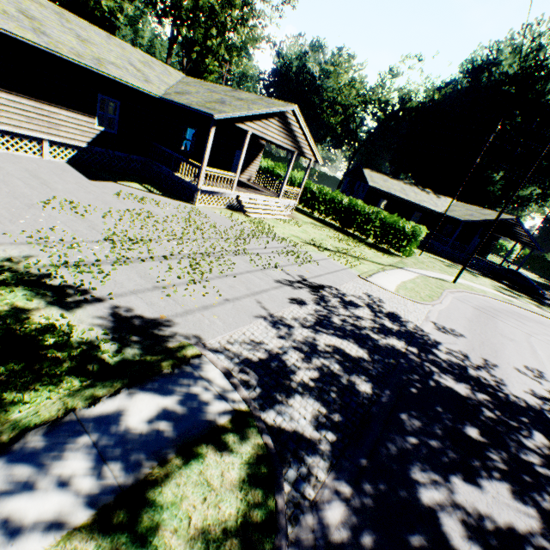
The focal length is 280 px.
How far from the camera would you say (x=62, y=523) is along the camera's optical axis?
8.66 feet

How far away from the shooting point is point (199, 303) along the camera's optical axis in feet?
22.5

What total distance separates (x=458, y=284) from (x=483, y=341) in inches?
404

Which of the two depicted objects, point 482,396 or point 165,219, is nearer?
point 482,396

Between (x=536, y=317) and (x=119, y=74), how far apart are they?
97.2 ft

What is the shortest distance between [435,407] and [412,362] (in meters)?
1.60

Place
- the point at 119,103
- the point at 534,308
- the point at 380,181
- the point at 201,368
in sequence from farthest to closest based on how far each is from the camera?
the point at 380,181
the point at 534,308
the point at 119,103
the point at 201,368

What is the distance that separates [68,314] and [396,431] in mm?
6569

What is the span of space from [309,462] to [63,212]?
32.4 feet

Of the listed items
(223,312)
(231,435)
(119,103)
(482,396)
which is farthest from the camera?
(119,103)

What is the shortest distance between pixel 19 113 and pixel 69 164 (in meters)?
2.52

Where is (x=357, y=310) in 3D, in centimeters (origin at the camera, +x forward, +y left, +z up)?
(967, -289, -125)

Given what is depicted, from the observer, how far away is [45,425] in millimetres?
3314

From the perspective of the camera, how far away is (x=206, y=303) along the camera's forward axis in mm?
6969

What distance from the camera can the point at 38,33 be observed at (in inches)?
428

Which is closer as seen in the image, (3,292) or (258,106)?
(3,292)

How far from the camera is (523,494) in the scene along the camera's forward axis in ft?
16.3

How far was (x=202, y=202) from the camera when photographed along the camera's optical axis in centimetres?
1525

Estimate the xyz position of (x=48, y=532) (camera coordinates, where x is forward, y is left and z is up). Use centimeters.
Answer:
(256, 211, -240)

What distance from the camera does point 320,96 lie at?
191ft

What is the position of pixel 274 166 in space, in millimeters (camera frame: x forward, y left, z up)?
(27797, 43, 10988)

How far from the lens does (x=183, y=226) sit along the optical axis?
37.5 ft

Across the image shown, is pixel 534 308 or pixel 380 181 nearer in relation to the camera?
pixel 534 308
